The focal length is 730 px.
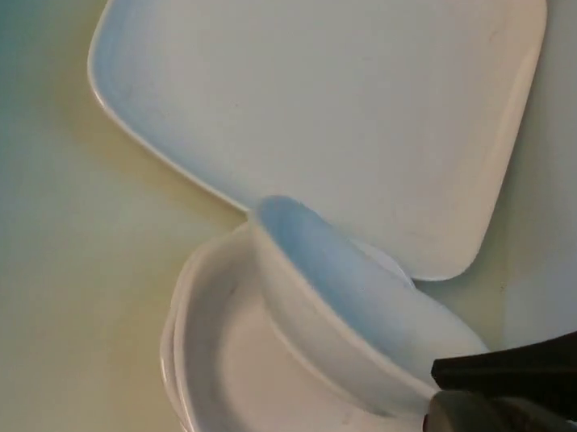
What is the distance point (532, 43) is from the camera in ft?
1.521

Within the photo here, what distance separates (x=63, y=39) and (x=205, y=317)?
0.558 ft

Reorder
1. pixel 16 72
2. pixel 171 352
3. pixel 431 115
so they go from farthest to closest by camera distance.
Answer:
pixel 431 115 > pixel 16 72 > pixel 171 352

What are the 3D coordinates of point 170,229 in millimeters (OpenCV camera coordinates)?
(-60, 7, 369)

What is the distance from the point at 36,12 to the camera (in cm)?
38.3

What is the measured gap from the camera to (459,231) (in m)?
0.414

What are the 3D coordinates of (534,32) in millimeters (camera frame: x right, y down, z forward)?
(147, -110, 465)

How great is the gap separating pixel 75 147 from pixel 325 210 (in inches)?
5.35

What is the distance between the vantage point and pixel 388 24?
1.467ft

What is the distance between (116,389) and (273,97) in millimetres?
180

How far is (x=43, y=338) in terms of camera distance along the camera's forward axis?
0.328m

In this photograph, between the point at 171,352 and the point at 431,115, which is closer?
the point at 171,352

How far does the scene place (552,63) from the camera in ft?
1.482

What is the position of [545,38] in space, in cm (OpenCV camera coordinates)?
(15.3, -10.6, 46.4)

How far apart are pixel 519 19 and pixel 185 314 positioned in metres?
0.286

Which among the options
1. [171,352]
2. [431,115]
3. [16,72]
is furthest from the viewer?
[431,115]

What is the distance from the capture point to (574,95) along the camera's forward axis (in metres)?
0.427

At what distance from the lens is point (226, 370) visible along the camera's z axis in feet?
1.111

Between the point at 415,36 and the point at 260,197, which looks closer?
the point at 260,197

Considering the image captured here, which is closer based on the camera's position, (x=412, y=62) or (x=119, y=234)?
(x=119, y=234)

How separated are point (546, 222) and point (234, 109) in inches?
7.18

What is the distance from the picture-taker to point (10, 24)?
1.231 feet

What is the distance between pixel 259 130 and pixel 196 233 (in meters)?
0.068
